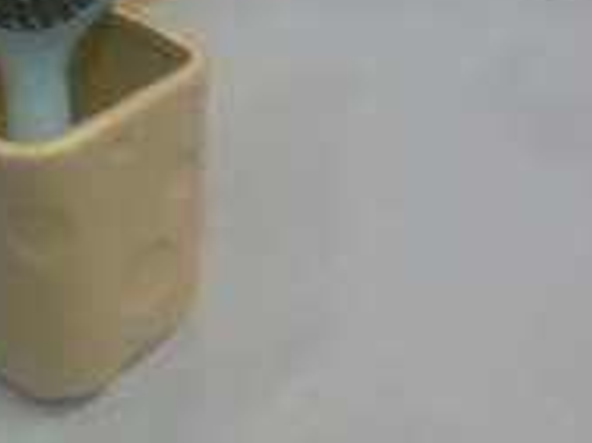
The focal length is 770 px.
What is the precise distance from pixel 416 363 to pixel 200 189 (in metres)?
0.110

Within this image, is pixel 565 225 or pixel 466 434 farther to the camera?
pixel 565 225

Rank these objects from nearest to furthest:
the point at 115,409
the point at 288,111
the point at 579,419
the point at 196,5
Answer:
the point at 115,409, the point at 579,419, the point at 288,111, the point at 196,5

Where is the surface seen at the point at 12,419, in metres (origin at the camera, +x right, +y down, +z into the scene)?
(-0.099, 0.069, 0.256)

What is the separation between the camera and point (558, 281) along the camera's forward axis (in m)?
0.346

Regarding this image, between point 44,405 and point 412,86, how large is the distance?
29.0 cm

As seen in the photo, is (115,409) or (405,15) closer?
(115,409)

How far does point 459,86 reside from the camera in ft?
1.528

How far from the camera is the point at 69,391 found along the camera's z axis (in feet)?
0.832

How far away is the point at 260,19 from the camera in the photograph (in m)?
0.505

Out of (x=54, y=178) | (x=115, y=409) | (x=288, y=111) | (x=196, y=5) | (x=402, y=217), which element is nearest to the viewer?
(x=54, y=178)

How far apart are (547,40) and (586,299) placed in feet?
0.774

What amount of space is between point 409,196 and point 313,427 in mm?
146

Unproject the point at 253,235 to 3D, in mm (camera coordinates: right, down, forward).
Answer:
(-20, 7, 345)

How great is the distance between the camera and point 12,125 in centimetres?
24.3

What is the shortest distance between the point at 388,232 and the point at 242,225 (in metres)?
0.066

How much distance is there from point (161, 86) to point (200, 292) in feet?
0.383

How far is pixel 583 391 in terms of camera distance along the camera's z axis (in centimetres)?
30.0

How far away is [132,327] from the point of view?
0.850 feet

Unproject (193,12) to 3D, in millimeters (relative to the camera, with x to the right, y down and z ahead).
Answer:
(-69, -136, 505)

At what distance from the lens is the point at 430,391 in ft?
0.953

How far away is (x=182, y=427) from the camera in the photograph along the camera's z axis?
26.3cm

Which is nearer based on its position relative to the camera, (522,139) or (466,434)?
(466,434)
